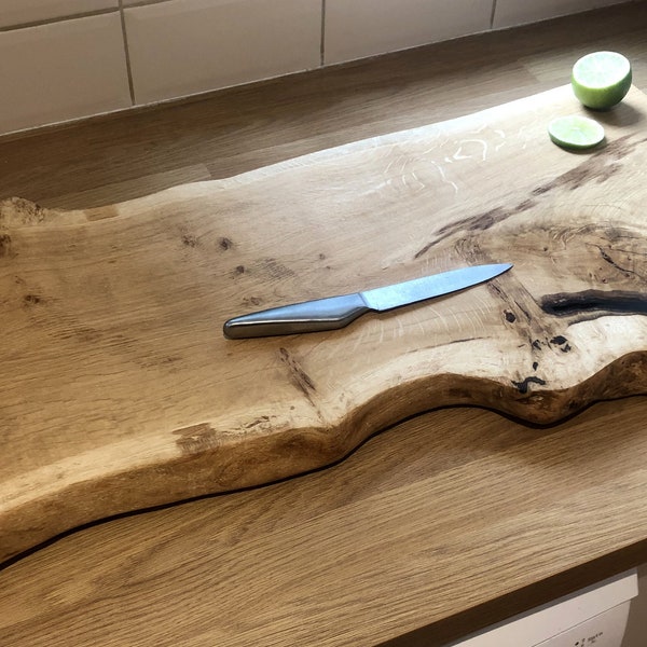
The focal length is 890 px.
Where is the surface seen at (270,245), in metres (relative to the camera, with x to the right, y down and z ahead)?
(-0.05, -0.07, 0.84)

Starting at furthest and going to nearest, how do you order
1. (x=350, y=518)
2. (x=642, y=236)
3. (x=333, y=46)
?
1. (x=333, y=46)
2. (x=642, y=236)
3. (x=350, y=518)

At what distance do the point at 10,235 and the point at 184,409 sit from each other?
264mm

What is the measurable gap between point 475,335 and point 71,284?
0.35 m

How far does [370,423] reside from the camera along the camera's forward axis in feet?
2.35

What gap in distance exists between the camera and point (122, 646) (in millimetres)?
604

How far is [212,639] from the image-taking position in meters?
0.61

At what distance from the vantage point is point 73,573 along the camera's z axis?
646 mm

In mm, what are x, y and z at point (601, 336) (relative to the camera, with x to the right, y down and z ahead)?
(234, 11, 754)

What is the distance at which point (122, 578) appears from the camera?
2.10 ft

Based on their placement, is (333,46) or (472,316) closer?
(472,316)

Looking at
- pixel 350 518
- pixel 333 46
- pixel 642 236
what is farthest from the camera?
pixel 333 46

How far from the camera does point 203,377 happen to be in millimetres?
716

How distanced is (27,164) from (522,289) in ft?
1.91

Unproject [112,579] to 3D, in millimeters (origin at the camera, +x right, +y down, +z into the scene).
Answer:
(-151, 184, 641)

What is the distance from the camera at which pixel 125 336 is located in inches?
29.3

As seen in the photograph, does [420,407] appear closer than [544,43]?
Yes

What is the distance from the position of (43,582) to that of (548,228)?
55cm

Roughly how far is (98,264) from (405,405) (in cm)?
30

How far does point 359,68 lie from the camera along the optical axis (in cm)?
119

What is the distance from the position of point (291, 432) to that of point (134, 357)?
150 millimetres

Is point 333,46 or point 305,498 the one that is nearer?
point 305,498

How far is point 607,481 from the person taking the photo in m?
0.70
